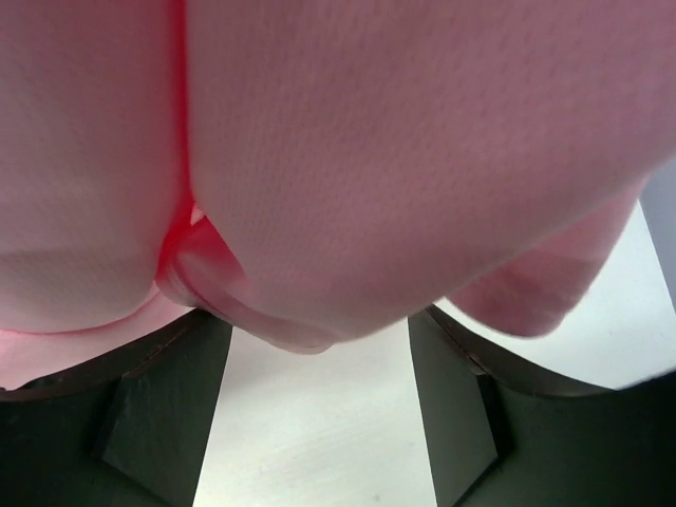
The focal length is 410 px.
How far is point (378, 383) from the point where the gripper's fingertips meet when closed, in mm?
165

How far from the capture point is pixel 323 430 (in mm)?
274

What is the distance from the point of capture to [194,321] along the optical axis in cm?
11.7

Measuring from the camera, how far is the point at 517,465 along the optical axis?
62 mm

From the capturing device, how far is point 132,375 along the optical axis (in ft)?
0.261

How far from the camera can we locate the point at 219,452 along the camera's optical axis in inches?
9.80

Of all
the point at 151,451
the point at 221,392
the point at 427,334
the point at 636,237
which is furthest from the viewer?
the point at 636,237

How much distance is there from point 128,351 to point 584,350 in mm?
394

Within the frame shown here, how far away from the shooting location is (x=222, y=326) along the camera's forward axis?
139mm

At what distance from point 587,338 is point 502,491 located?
365 millimetres

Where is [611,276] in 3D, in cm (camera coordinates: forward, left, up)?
(39.8, -27.1, -1.6)

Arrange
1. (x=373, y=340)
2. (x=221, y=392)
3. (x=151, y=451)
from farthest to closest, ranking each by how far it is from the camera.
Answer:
(x=373, y=340) > (x=221, y=392) > (x=151, y=451)

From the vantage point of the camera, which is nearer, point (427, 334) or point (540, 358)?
point (427, 334)

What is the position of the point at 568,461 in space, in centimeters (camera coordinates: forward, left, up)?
(5.3, -3.0, -2.6)

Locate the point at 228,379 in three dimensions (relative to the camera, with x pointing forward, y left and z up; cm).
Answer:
(25.9, 6.6, -7.5)

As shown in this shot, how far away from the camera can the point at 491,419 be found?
0.070m

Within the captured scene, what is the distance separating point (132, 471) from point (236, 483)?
0.196m

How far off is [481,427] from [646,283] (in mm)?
450

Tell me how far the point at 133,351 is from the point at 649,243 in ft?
1.659

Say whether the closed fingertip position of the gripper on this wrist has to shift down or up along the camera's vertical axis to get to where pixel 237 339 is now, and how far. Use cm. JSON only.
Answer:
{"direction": "down", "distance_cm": 3.4}

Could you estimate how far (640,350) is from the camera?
395 mm

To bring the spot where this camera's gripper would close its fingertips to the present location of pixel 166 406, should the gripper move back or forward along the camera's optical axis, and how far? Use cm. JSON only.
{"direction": "back", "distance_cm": 5.5}

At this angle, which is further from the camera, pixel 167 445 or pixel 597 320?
pixel 597 320

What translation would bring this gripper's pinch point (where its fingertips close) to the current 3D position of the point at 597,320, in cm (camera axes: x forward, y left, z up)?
(23.2, -25.2, -4.0)

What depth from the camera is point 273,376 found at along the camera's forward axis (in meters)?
0.269

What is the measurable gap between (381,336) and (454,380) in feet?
0.697

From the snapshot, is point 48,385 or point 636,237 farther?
point 636,237
